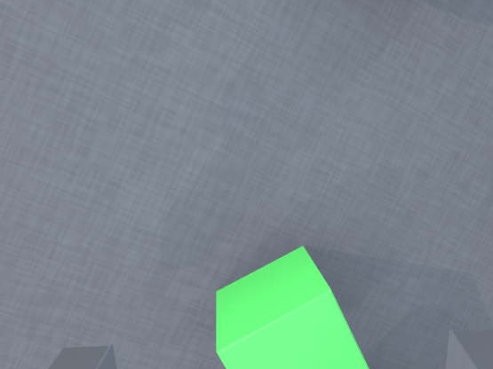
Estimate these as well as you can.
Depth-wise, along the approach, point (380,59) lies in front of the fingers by 53 mm.
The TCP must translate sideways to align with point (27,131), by 81 mm to the left.
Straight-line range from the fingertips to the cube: 12 mm.
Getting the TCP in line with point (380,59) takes 37 mm to the right and 84 mm up.
